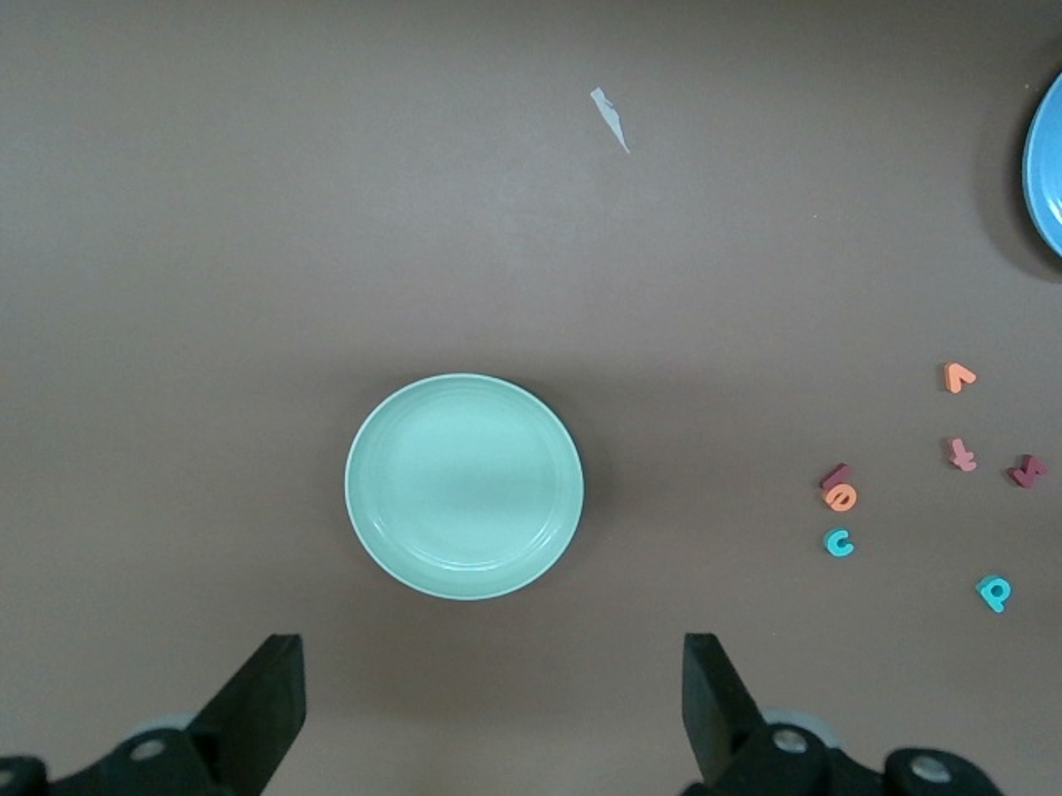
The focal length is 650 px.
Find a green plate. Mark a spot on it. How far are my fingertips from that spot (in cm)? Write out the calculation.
Where the fingertips would meet: at (495, 648), depth ≈ 16.4 cm
Green plate: at (462, 465), depth ≈ 54.8 cm
Ahead = object depth - fingertip depth = 54.8 - 16.4 = 38.4 cm
Right of the fingertips ≈ -5.3 cm
Down from the fingertips ≈ -1.2 cm
Total distance = √(ahead² + right² + down²) = √(38.4² + (-5.3)² + (-1.2)²) = 38.8 cm
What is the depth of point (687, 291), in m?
0.527
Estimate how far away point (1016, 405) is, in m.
0.549
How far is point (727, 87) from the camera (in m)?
0.496
